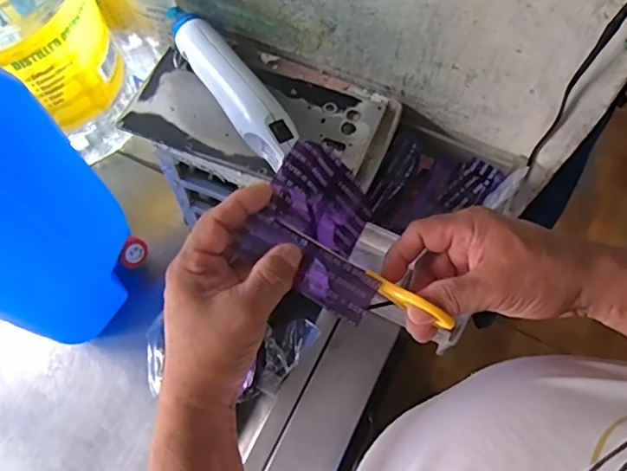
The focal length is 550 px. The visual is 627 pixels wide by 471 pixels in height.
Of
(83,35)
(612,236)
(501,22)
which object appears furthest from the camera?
(612,236)

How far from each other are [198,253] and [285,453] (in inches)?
15.59

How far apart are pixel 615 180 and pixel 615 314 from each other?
48.02 inches

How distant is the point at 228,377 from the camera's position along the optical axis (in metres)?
0.324

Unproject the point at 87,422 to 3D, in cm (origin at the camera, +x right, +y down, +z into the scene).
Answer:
(-27.4, 22.7, 66.1)

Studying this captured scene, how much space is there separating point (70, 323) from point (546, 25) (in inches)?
22.14

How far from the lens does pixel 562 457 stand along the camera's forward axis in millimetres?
263

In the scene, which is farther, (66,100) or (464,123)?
(66,100)

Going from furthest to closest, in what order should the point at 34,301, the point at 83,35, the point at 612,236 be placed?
the point at 612,236 > the point at 83,35 > the point at 34,301

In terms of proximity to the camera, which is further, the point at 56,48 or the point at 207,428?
the point at 56,48

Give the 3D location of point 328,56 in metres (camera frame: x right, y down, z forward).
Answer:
(0.015, -0.178, 0.545)

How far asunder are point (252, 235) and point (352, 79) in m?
0.264

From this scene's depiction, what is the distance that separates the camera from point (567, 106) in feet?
1.507

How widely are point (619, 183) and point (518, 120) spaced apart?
41.82 inches

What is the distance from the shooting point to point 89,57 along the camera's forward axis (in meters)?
0.650

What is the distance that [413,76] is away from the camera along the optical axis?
516 mm

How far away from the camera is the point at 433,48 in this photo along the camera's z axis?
1.564 ft

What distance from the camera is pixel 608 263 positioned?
12.58 inches

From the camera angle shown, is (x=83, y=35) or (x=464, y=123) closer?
(x=464, y=123)

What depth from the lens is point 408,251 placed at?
0.358 metres

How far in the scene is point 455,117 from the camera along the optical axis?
538 mm

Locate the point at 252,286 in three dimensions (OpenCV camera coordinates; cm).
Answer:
(-3.6, 3.0, 32.2)

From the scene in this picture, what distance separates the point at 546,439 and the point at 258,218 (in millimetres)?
210
